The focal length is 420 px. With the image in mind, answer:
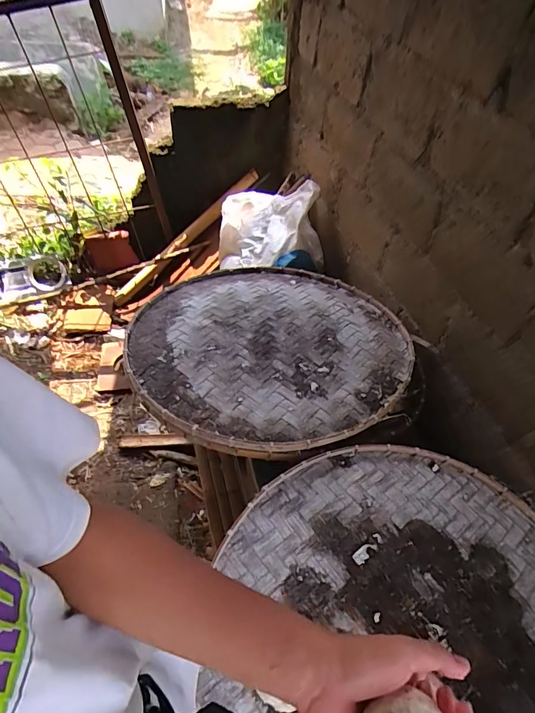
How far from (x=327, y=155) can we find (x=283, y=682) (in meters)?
1.435

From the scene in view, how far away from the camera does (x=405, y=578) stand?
28.17 inches

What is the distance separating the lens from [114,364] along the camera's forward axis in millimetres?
1651

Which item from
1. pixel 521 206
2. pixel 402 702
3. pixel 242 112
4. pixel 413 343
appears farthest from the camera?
pixel 242 112

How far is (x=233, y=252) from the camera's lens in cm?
157.8

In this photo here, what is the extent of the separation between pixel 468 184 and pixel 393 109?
1.040ft

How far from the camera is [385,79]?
3.422 feet

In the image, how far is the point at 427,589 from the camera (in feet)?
2.328

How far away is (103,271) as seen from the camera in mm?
1814

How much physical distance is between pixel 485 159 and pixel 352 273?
609 millimetres

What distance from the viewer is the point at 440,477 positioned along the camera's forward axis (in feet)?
2.744

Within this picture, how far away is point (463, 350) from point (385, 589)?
1.910ft

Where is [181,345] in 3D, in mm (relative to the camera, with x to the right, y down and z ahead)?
(-207, -27, 1003)

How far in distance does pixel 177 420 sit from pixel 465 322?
0.691 meters

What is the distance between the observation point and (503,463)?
963mm

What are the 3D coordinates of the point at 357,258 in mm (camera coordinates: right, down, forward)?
(294, -320, 1368)

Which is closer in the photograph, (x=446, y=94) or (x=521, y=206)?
(x=521, y=206)

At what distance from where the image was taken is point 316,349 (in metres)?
1.021

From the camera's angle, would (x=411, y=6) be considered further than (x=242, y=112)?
No

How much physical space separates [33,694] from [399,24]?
1237 mm

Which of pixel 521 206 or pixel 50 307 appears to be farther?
pixel 50 307

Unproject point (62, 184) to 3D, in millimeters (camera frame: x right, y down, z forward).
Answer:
(-770, -646, 1573)

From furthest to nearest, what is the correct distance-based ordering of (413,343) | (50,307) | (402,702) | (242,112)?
(50,307), (242,112), (413,343), (402,702)
